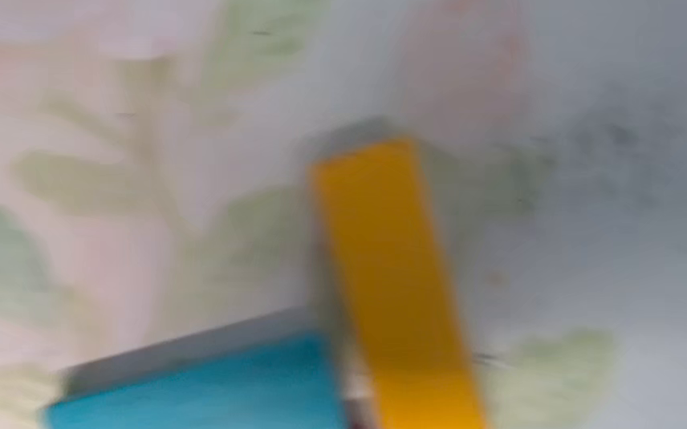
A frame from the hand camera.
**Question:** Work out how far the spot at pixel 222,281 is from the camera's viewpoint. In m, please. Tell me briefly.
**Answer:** Somewhere near 0.169 metres.

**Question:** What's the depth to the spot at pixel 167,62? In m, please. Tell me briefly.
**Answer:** 0.171 metres.

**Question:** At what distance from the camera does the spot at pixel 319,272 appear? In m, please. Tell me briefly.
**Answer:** 0.173 metres from the camera.

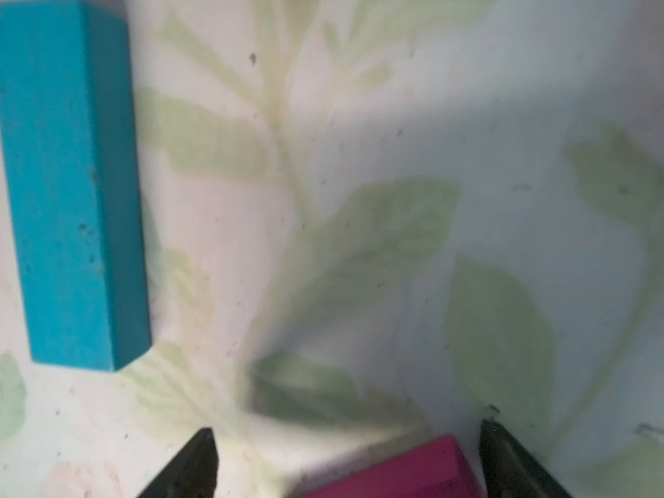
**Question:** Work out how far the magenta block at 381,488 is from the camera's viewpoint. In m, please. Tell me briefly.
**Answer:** Somewhere near 0.096 metres.

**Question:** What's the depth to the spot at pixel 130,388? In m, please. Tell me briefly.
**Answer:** 0.117 metres.

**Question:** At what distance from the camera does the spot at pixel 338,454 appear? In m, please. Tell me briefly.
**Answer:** 0.105 metres from the camera.

